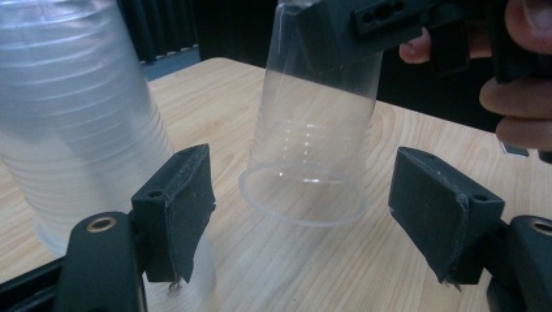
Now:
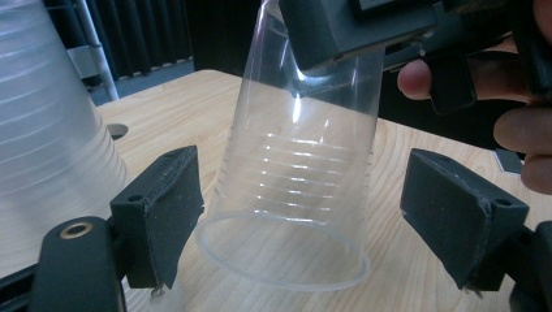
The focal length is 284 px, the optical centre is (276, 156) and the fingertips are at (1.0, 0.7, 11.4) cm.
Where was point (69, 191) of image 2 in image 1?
[132, 164]
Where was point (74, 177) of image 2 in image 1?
[136, 153]
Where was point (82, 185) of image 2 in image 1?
[143, 159]
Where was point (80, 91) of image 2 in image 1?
[141, 78]
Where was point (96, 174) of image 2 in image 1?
[153, 151]
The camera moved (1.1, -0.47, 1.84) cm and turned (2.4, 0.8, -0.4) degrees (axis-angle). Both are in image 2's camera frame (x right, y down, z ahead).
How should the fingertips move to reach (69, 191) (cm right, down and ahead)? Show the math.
Match in image 1: (132, 164)
Lens distortion: small
Corrected for the turn = (132, 164) rotated by (-2.4, -0.8, 0.4) degrees = (127, 175)
Shift in x = 127 - 69 = 58 px
Pixels from centre = 127 - 276 = -149 px
Depth = (focal length * move right - pixels from centre * move ahead) / shift = (284 * 1.1 - (-149) * 1.84) / 58 = (312.4 - (-274.16)) / 58 = 586.56 / 58 = 10.1 cm
Right of the camera = (x - centre x) * depth / focal length = (69 - 276) * 10.1 / 284 = -7.4 cm
Down from the camera = (y - centre y) * depth / focal length = (191 - 156) * 10.1 / 284 = 1.2 cm
From the fingertips = (right, down, depth) - fingertips = (-7.4, 1.2, 10.1) - (1.0, 0.7, 11.4) = (-8.4, 0.5, -1.3) cm
Would closing now pinch that exact spot? no
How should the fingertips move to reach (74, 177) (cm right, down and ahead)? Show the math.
Match in image 1: (136, 153)
Lens distortion: small
Corrected for the turn = (136, 153) rotated by (-2.4, -0.8, 0.4) degrees = (131, 164)
Shift in x = 131 - 74 = 57 px
Pixels from centre = 131 - 276 = -145 px
Depth = (focal length * move right - pixels from centre * move ahead) / shift = (284 * 1.1 - (-145) * 1.84) / 57 = (312.4 - (-266.8)) / 57 = 579.2 / 57 = 10.2 cm
Right of the camera = (x - centre x) * depth / focal length = (74 - 276) * 10.2 / 284 = -7.3 cm
Down from the camera = (y - centre y) * depth / focal length = (177 - 156) * 10.2 / 284 = 0.8 cm
From the fingertips = (right, down, depth) - fingertips = (-7.3, 0.8, 10.2) - (1.0, 0.7, 11.4) = (-8.3, 0.1, -1.2) cm
Would closing now pinch that exact spot? no
